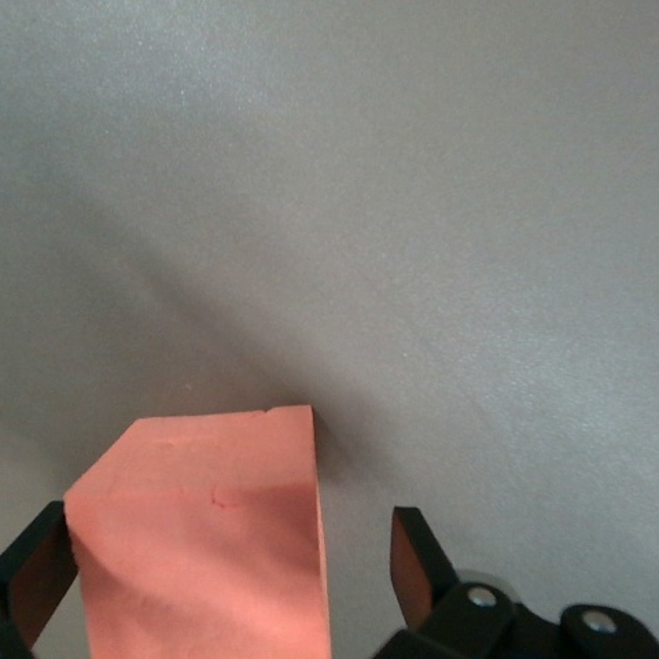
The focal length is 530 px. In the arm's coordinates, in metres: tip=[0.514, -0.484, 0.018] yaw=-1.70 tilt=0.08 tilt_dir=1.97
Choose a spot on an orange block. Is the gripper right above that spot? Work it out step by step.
Orange block: at (202, 544)
Going straight down, the gripper lands at: (235, 536)
Gap right in the image: about -0.003 m
Gap up in the image: about 0.016 m
Image right, in the arm's axes = (cos(yaw), sin(yaw)) = (cos(-1.70), sin(-1.70)) = (-0.129, -0.992)
Image up, in the arm's axes = (-sin(yaw), cos(yaw)) = (0.992, -0.129)
Move = gap right * image right + gap up * image up = -0.003 * (-0.129, -0.992) + 0.016 * (0.992, -0.129) = (0.016, 0.001) m
Goal = tip + move = (0.514, -0.484) + (0.016, 0.001) = (0.530, -0.483) m
Length of the move = sqrt(0.016^2 + 0.001^2) = 0.016 m
Lined up (within 0.02 m)? 0.016 < 0.02, so yes
